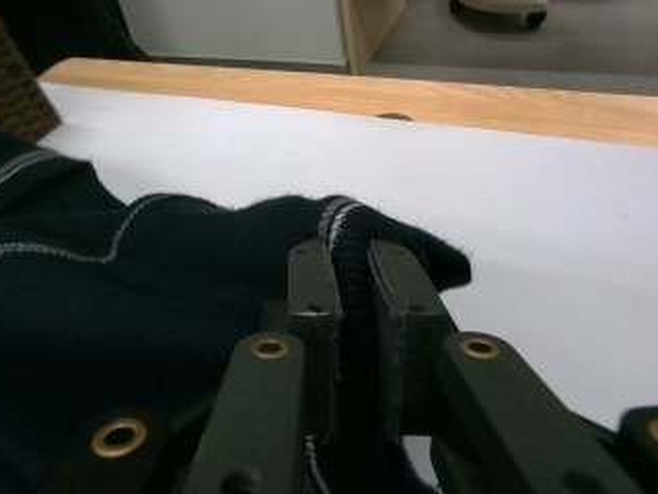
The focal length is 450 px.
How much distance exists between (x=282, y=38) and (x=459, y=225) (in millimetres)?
1490

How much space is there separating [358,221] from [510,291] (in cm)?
18.4

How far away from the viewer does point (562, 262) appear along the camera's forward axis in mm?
272

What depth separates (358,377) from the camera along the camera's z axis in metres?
0.088

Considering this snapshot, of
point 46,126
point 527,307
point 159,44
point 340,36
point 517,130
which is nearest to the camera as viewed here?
point 527,307

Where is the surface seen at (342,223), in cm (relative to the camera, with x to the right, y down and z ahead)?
(0.3, -0.6, 11.0)

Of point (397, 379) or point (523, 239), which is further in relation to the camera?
point (523, 239)

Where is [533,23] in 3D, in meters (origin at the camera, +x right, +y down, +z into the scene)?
(0.746, -0.816, 1.659)

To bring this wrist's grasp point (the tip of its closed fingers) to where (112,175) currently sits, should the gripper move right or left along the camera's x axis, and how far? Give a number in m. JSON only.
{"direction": "left", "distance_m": 0.206}

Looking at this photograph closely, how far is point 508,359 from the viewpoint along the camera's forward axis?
66 millimetres

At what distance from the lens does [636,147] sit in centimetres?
32.5

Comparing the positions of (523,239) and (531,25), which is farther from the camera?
(531,25)

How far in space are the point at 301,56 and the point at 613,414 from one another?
1.613m

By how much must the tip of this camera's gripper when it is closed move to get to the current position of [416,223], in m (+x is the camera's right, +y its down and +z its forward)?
(0.056, -0.023, 0.197)

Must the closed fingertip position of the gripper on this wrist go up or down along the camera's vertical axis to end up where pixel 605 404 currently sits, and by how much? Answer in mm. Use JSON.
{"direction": "down", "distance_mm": 68}

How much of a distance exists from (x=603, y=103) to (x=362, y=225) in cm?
38.1

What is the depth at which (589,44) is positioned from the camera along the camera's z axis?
5.038ft

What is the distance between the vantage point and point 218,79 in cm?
53.8

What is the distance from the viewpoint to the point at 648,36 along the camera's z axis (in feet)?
4.952

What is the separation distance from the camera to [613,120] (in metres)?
0.379

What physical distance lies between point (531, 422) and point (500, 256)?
0.243 meters

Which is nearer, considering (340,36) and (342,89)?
(342,89)

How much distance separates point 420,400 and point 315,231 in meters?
0.052

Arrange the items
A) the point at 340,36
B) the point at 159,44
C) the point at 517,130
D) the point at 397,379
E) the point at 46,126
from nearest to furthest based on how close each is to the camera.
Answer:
the point at 397,379
the point at 517,130
the point at 46,126
the point at 340,36
the point at 159,44

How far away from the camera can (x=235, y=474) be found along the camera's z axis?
1.86 inches

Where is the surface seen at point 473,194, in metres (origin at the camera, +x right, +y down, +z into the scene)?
(0.102, -0.037, 0.320)

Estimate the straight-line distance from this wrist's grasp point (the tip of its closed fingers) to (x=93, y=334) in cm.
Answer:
7.6
